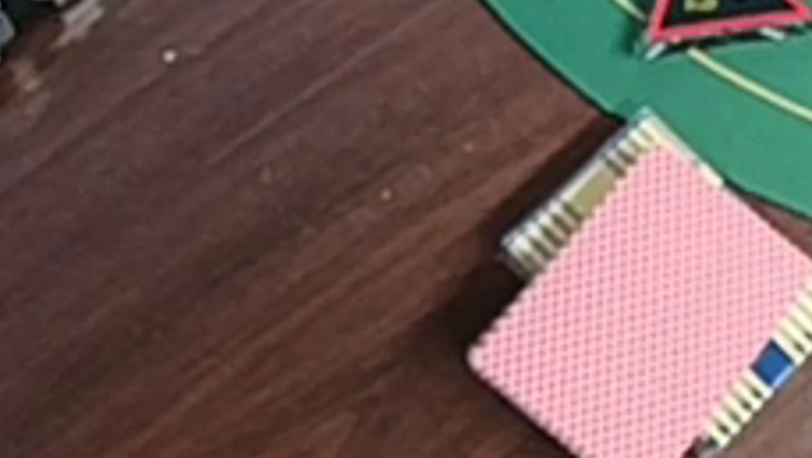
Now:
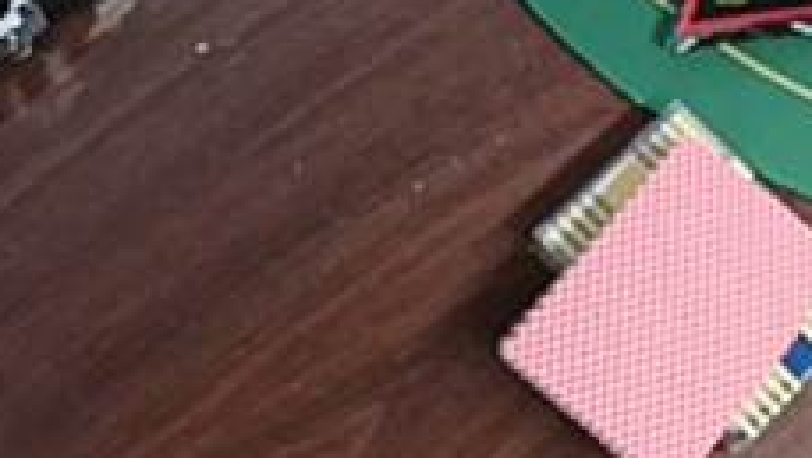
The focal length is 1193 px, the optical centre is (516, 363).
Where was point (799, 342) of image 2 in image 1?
[769, 349]
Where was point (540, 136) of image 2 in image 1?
[509, 144]
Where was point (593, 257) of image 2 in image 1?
[562, 265]
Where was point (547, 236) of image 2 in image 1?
[516, 244]
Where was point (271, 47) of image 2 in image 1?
[239, 56]
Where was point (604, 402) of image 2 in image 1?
[573, 411]
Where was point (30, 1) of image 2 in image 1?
out of view
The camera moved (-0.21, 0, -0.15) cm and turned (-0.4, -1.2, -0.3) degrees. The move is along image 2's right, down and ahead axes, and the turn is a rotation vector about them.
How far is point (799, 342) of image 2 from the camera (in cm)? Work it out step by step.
In image 1: (769, 349)
Lens distortion: small
With the camera's turn undone = (769, 349) rotated by (0.4, 1.2, 0.3) degrees = (795, 342)
Shift in x = 795 - 799 = -4 px, too small to triangulate
Depth: about 35.9 cm
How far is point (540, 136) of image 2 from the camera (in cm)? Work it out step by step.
In image 1: (509, 144)
Lens distortion: small
With the camera's turn undone = (509, 144) rotated by (0.4, 1.2, 0.3) degrees = (535, 135)
Shift in x = 535 - 540 = -5 px, too small to triangulate
Depth: about 38.9 cm
